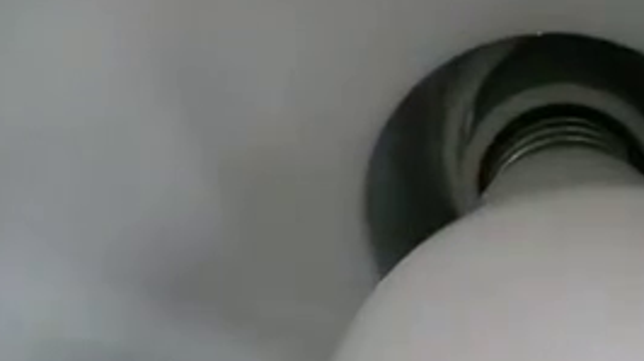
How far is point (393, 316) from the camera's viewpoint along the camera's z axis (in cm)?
7.1

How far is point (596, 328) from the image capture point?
0.058 m

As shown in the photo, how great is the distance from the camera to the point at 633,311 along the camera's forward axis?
59 millimetres

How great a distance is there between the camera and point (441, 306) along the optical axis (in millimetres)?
67

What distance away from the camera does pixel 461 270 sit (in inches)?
2.69

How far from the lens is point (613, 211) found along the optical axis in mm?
67
